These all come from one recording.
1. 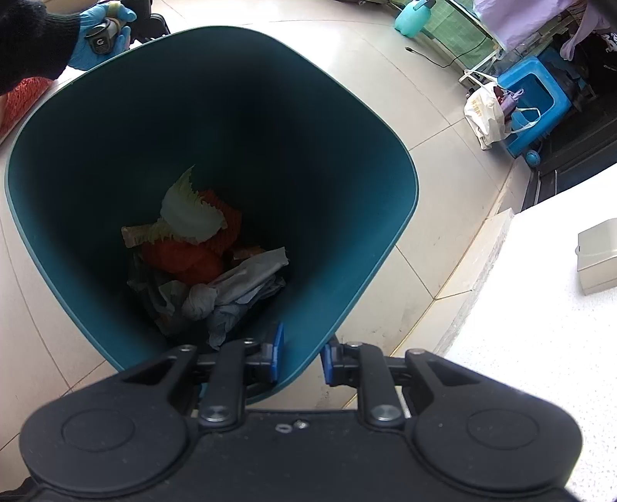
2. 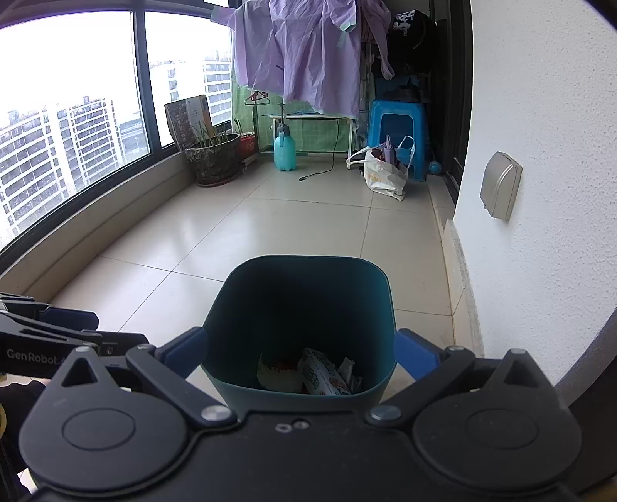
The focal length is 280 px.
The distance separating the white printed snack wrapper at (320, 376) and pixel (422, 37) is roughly 1829mm.
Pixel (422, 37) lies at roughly 1178mm from the camera.
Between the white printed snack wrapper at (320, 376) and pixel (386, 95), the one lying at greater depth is pixel (386, 95).
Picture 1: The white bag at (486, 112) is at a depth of 761mm.
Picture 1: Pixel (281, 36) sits 629mm from the camera.
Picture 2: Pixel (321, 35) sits 1081mm from the camera.
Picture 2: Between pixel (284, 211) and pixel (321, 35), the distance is 936mm.
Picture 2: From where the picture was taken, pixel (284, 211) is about 1171mm away.
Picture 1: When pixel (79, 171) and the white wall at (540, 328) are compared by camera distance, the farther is the white wall at (540, 328).
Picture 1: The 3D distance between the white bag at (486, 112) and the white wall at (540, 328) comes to 886mm.
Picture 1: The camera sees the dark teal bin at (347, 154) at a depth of 217mm.
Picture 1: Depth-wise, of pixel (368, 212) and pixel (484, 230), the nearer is pixel (368, 212).
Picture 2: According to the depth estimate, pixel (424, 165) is 1368mm from the camera.
